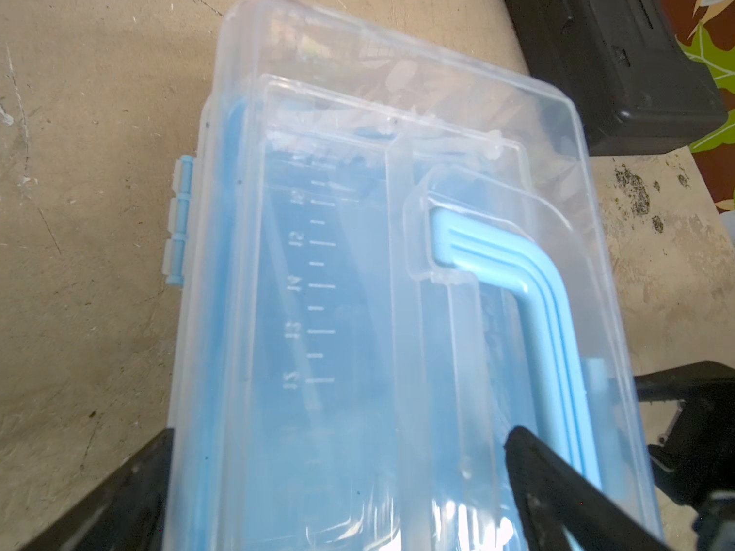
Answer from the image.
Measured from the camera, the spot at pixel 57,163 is 17 centimeters away.
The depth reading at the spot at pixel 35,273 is 15 centimeters.
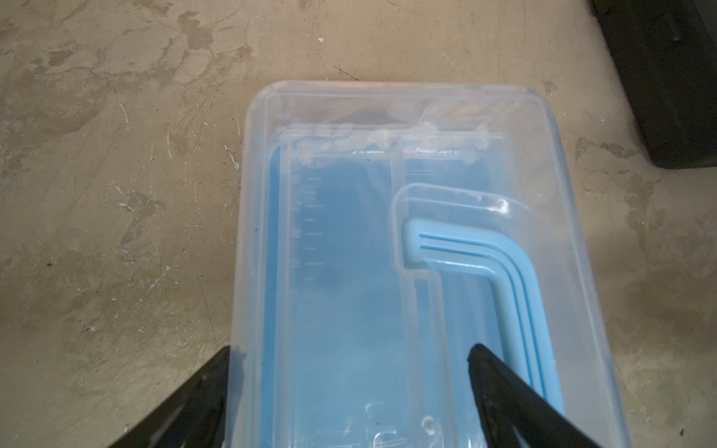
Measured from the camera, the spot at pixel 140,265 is 20 centimeters away.
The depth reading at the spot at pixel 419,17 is 29 centimeters.
